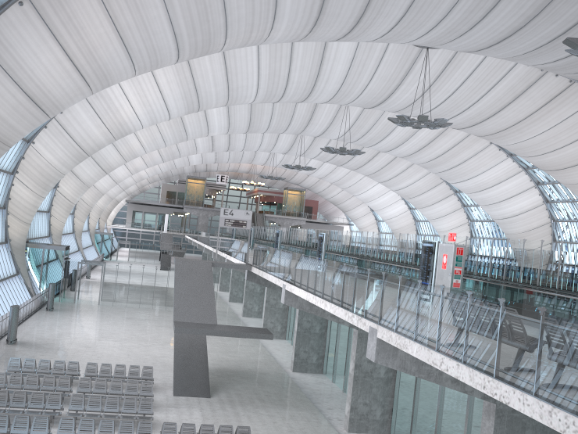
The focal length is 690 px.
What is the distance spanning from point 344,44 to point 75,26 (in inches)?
854

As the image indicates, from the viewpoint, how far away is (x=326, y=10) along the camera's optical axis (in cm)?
2970

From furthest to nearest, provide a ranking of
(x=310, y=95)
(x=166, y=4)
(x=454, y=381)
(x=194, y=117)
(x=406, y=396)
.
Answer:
(x=194, y=117), (x=310, y=95), (x=166, y=4), (x=406, y=396), (x=454, y=381)

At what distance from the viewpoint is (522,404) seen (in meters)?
8.42

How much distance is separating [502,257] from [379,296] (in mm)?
9257

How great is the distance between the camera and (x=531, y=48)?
3416cm

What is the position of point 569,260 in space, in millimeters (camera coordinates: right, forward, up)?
(7427, 18349, -1139)

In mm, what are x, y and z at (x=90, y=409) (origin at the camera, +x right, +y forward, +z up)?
(-6254, 21723, -6069)

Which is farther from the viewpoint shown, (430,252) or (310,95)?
(310,95)

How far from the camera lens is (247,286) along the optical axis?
53666mm

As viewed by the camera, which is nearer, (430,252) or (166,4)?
(430,252)

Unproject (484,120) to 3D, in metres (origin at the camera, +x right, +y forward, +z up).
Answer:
(14.40, 51.24, 7.07)

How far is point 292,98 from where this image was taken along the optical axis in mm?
50303

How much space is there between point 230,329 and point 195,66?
74.7ft

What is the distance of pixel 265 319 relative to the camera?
43.8 metres

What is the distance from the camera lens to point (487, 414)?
580 inches

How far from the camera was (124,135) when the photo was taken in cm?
4864

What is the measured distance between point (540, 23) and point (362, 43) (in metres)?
14.2

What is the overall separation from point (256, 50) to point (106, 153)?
24628 millimetres

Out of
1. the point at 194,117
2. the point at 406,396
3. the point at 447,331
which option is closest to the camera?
the point at 447,331

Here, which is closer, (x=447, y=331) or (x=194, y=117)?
(x=447, y=331)

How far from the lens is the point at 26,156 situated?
43.3m

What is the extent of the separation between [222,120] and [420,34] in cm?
3344
